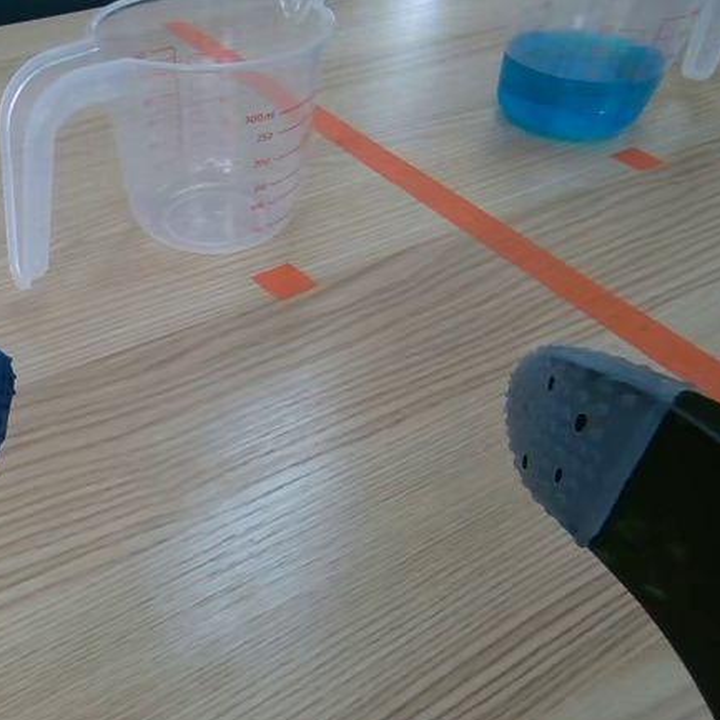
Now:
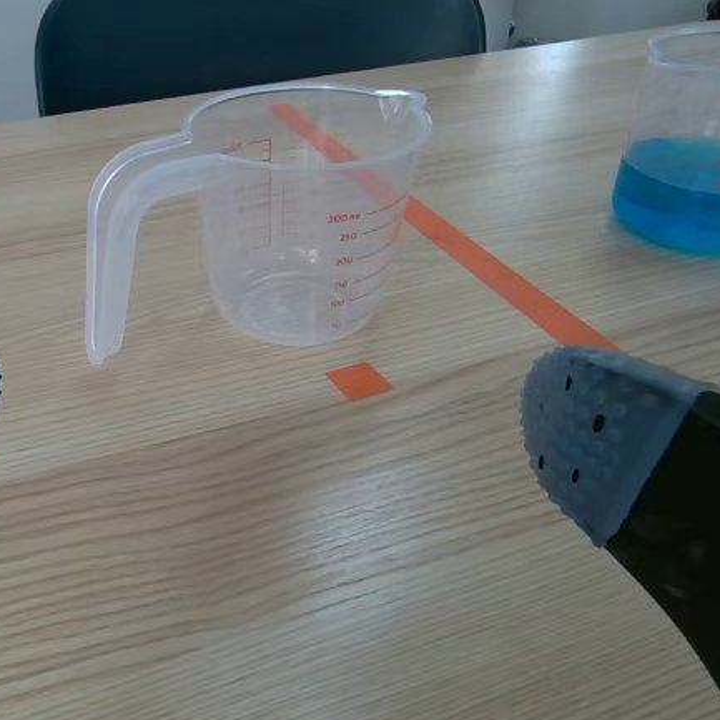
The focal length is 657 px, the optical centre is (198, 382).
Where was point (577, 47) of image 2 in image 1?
out of view
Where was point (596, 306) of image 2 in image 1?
[491, 195]
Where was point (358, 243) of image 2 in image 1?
[273, 144]
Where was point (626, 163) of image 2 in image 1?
[508, 58]
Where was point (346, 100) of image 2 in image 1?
[247, 1]
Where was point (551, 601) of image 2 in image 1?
[476, 455]
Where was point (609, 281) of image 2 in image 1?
[500, 171]
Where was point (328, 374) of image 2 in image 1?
[254, 278]
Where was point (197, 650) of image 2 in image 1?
[167, 541]
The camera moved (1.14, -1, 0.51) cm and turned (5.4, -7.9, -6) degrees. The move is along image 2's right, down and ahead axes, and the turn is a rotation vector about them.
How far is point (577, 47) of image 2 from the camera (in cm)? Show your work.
Match in image 1: out of view, so can't triangulate
Depth ≈ 63.1 cm
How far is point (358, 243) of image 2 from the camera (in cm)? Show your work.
Match in image 1: (273, 144)
Lens distortion: small
Without the rotation = (273, 144) rotated by (-5.4, 7.9, 6) degrees = (385, 220)
Disparity in x = 385 - 358 = 27 px
Pixels from centre = 385 - 198 = 187 px
Depth = (focal length × move right - pixels from centre × move ahead) / disparity = (657 × 1.14 - 187 × 0.51) / 27 = (748.98 - 95.37) / 27 = 653.61 / 27 = 24.2 cm
